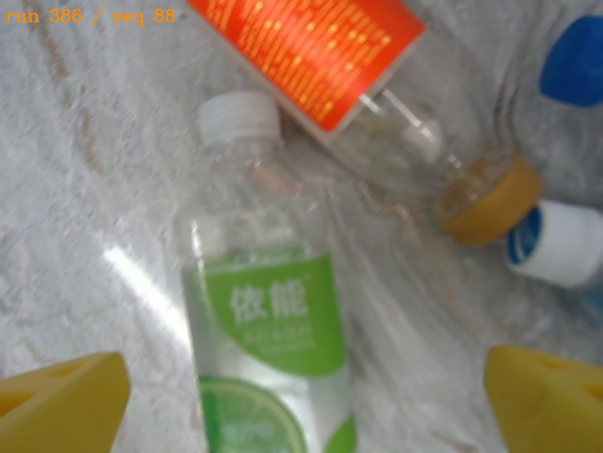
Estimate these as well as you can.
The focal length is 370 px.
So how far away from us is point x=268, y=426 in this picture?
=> Approximately 12.6 cm.
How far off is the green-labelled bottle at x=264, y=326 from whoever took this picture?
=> 12.4 cm.
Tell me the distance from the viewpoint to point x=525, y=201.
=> Roughly 13.3 cm from the viewpoint.
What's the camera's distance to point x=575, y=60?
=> Its depth is about 13.1 cm.
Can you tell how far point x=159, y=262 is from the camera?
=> Depth: 18.2 cm.
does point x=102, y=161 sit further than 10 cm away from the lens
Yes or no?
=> yes
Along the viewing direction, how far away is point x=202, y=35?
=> It's about 18.1 cm away.
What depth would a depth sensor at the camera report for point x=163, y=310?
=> Close to 18.3 cm.
